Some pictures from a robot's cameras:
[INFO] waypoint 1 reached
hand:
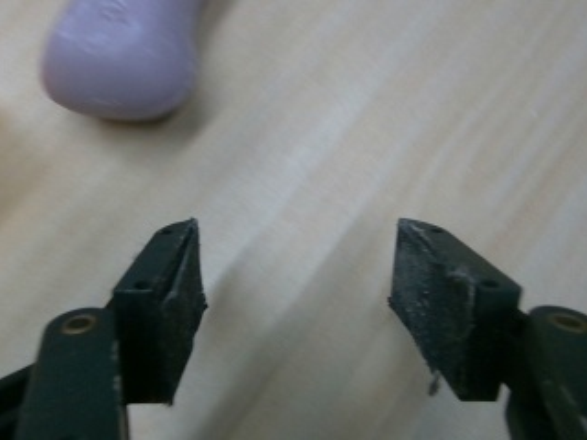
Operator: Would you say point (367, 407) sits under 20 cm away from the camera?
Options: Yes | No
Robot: Yes
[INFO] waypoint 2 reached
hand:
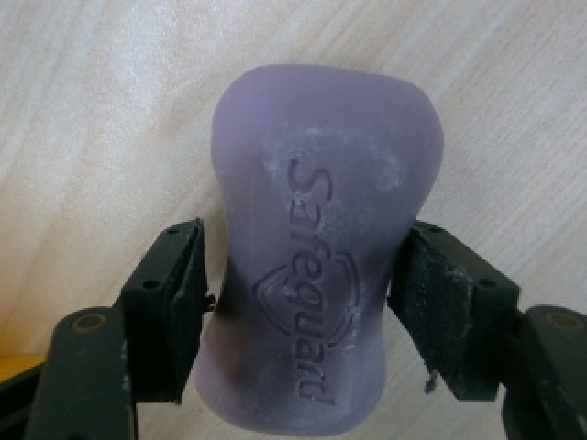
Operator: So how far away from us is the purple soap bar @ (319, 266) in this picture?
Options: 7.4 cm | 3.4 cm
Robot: 7.4 cm
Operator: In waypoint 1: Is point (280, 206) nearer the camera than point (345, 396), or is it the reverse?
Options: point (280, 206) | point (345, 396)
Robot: point (345, 396)
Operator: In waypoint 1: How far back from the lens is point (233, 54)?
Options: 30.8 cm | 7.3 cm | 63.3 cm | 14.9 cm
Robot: 14.9 cm
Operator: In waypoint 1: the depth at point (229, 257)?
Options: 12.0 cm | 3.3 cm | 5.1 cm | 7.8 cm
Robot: 12.0 cm
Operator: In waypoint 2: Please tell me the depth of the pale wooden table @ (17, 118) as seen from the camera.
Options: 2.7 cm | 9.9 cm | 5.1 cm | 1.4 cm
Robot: 9.9 cm
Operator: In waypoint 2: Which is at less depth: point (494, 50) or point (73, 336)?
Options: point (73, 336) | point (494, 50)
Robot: point (73, 336)
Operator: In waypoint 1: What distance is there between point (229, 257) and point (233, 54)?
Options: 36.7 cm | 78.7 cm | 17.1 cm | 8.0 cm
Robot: 8.0 cm
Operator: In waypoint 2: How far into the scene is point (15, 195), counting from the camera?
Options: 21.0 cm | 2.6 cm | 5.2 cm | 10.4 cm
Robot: 10.4 cm
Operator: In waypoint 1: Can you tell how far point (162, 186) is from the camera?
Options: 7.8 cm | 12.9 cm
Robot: 12.9 cm
